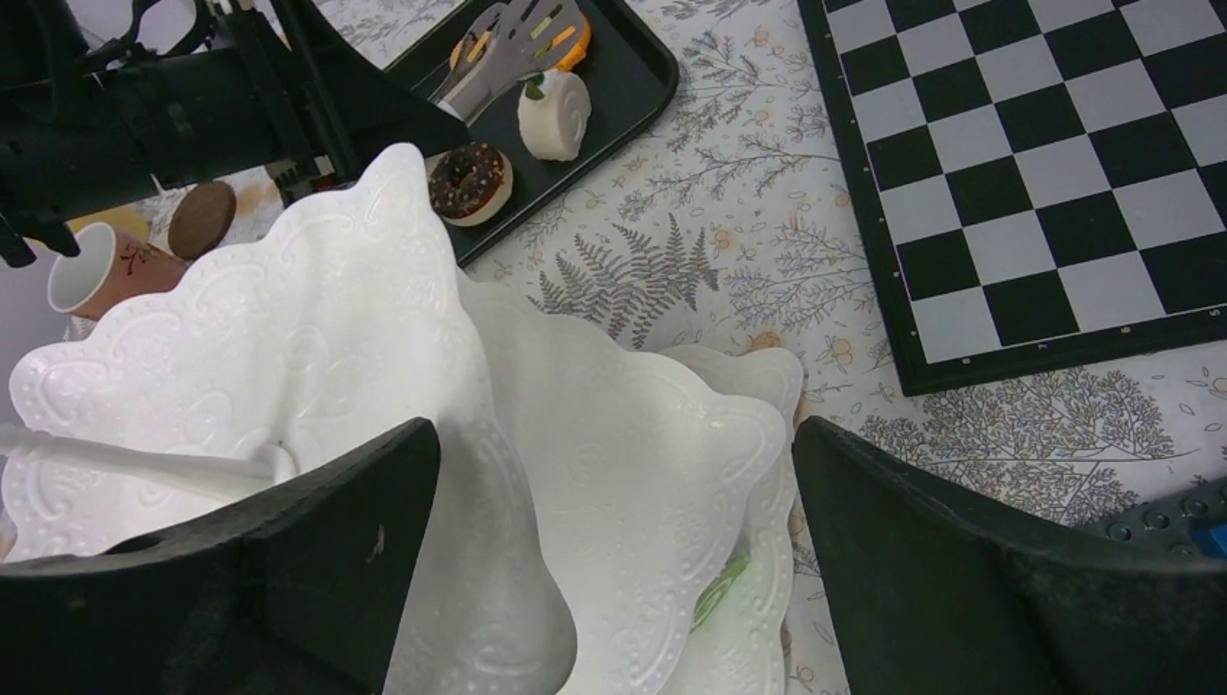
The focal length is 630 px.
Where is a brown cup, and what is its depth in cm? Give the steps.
Position in the image: (120, 268)
Edge pixels: (93, 319), (134, 238)
Size in the image = √((134 − 93)² + (319 − 238)²) = 91 px
Real size ≈ 7.4 cm
Distance from the camera = focal length × real size / size in the image = 630 × 7.4 / 91 = 51.2 cm
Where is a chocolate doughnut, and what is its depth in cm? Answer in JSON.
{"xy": [470, 177], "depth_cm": 48.2}
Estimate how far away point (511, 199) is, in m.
0.494
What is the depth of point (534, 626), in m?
0.136
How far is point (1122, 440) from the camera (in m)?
0.304
